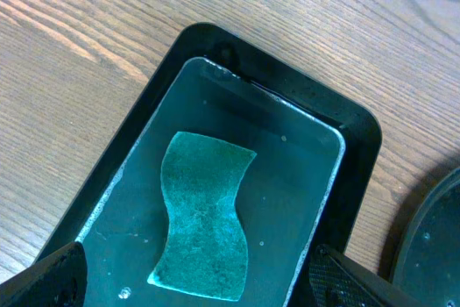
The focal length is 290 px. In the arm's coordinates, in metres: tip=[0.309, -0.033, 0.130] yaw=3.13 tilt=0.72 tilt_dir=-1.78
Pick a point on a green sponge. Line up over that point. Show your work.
Green sponge: at (201, 218)
Where the gripper would land: (170, 242)
Error right in the picture ≈ 0.022 m
Error up in the picture ≈ 0.017 m
Picture right, in the arm's axes = (cos(yaw), sin(yaw)) = (cos(3.13), sin(3.13)) = (-1.000, 0.012)
Picture up, in the arm's axes = (-sin(yaw), cos(yaw)) = (-0.012, -1.000)
Move = error right * picture right + error up * picture up = 0.022 * (-1.000, 0.012) + 0.017 * (-0.012, -1.000) = (-0.022, -0.017) m
New position = tip + move = (0.309, -0.033) + (-0.022, -0.017) = (0.287, -0.050) m
Length of the move = sqrt((-0.022)^2 + (-0.017)^2) = 0.028 m
Lined up before moving (within 0.02 m)? 0.028 >= 0.02, so no
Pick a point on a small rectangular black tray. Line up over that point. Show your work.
Small rectangular black tray: at (359, 132)
Where the gripper would land: (170, 242)
Error right in the picture ≈ 0.162 m
Error up in the picture ≈ 0.092 m
Picture right, in the arm's axes = (cos(yaw), sin(yaw)) = (cos(3.13), sin(3.13)) = (-1.000, 0.012)
Picture up, in the arm's axes = (-sin(yaw), cos(yaw)) = (-0.012, -1.000)
Move = error right * picture right + error up * picture up = 0.162 * (-1.000, 0.012) + 0.092 * (-0.012, -1.000) = (-0.163, -0.090) m
New position = tip + move = (0.309, -0.033) + (-0.163, -0.090) = (0.146, -0.123) m
Length of the move = sqrt((-0.163)^2 + (-0.090)^2) = 0.186 m
Lined up before moving (within 0.02 m)? 0.186 >= 0.02, so no
